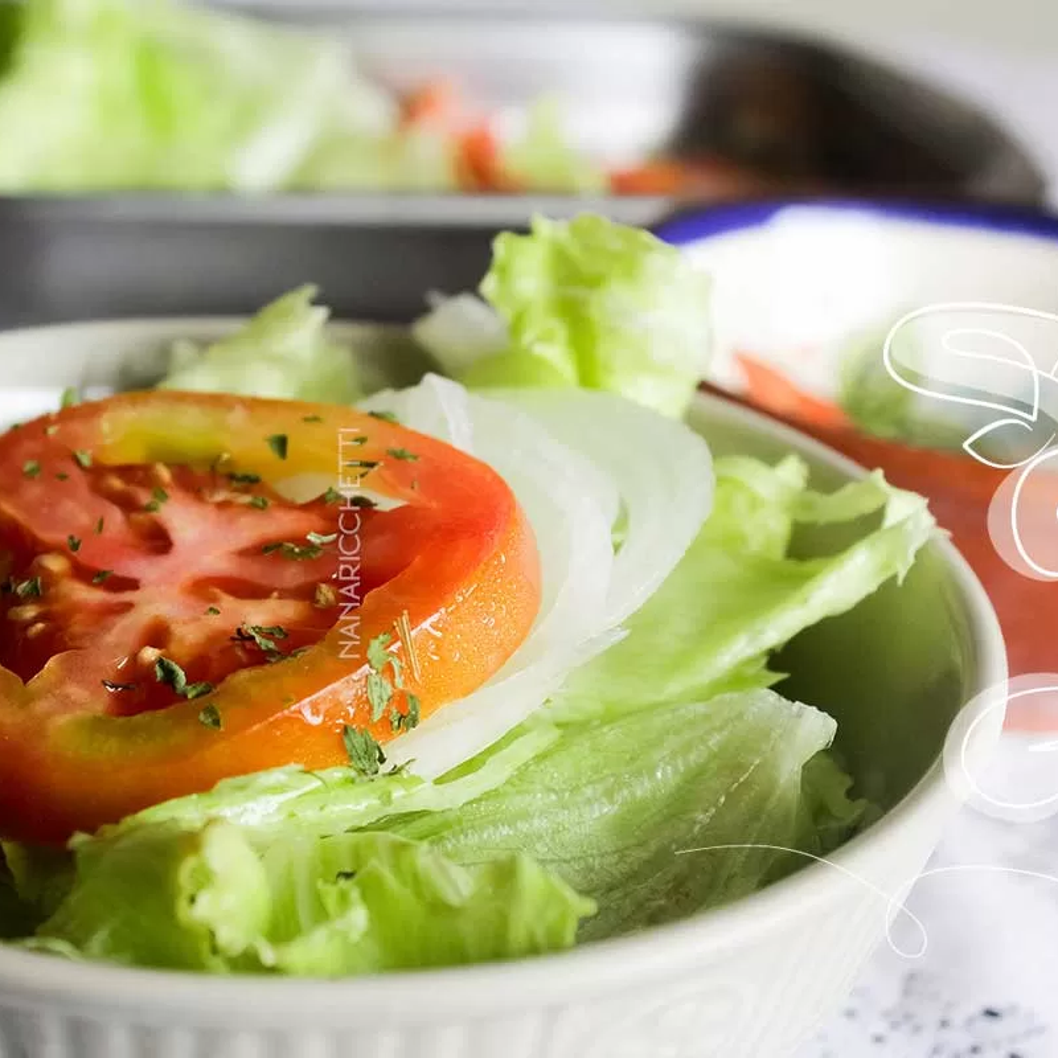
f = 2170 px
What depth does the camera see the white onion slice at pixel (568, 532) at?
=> Roughly 0.245 meters.
